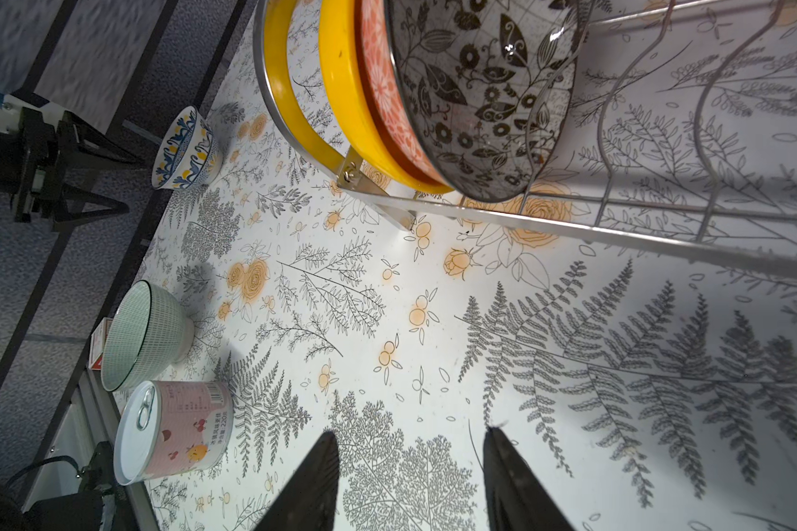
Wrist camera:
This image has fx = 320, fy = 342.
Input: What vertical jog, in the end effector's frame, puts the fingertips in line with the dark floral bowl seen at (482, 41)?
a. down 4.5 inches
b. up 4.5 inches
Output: b. up 4.5 inches
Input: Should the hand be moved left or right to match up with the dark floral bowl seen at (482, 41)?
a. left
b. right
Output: b. right
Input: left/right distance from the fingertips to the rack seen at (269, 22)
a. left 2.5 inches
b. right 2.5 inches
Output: a. left 2.5 inches
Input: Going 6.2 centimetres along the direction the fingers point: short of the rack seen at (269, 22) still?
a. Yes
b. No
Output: a. Yes
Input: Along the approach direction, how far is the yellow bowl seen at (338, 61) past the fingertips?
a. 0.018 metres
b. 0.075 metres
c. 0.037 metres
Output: b. 0.075 metres
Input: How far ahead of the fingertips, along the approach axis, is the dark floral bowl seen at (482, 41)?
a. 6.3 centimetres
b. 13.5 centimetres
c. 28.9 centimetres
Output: b. 13.5 centimetres
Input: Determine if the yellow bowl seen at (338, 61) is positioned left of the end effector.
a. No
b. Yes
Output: b. Yes
